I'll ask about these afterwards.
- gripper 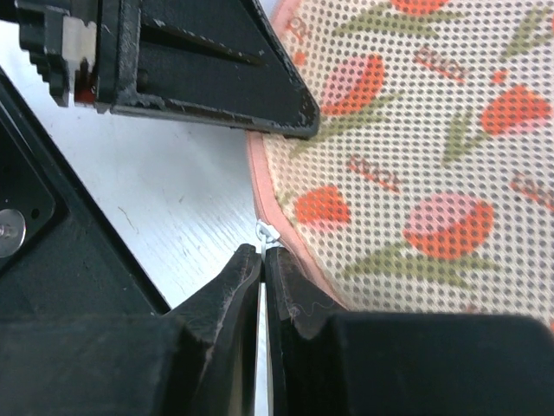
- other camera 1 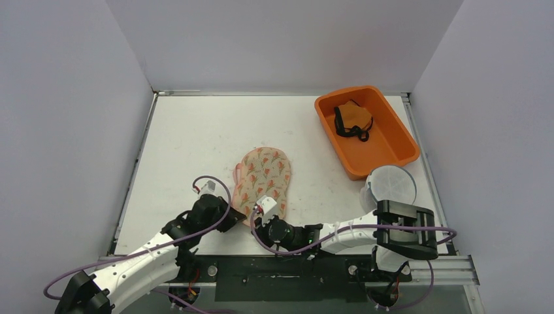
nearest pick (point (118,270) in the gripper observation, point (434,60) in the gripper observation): Point (434,60) in the gripper observation.
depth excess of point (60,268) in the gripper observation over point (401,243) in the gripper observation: 0.09 m.
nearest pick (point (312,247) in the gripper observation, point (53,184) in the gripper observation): Point (312,247) in the gripper observation.
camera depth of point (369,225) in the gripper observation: 0.13 m.
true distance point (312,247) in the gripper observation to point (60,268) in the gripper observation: 0.17 m.
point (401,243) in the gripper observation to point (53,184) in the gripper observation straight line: 0.21 m.
